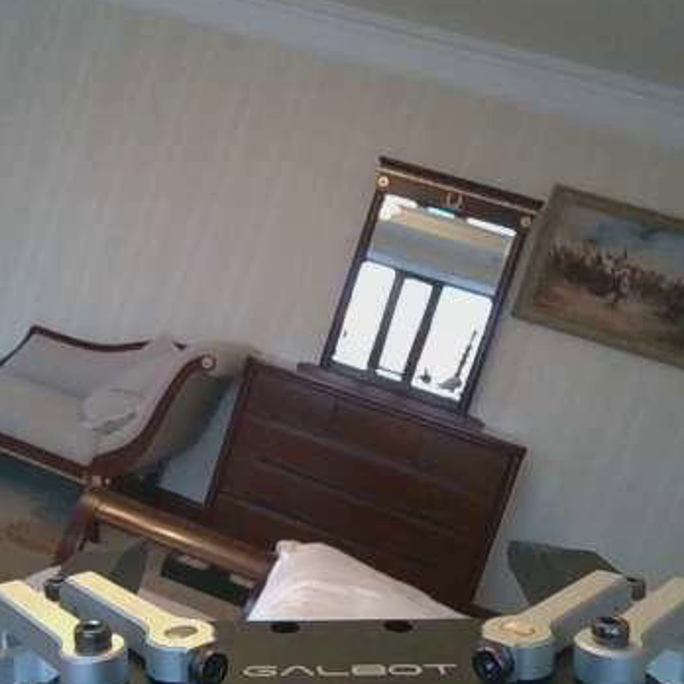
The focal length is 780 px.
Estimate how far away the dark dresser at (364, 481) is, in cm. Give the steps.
Actual size: about 112.3 cm
Edge pixels: (226, 438), (498, 523)
Size in the image = sqrt((498 - 226)^2 + (523 - 438)^2) = 285 px
Depth = focal length * actual size / size in the image = 780 * 112.3 / 285 = 307.3 cm
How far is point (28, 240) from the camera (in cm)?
380.7
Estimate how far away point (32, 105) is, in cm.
378.3
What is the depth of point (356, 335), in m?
3.501
